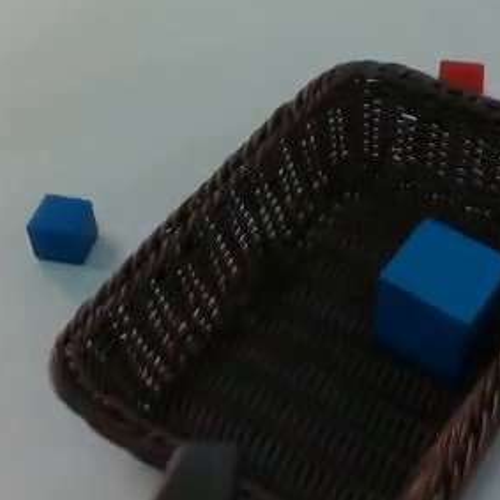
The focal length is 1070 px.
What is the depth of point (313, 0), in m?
0.807
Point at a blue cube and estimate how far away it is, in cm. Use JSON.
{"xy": [440, 294], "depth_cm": 50.8}
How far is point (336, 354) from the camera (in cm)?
55.3
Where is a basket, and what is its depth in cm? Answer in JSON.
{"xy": [214, 211], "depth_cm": 55.3}
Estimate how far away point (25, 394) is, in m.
0.556
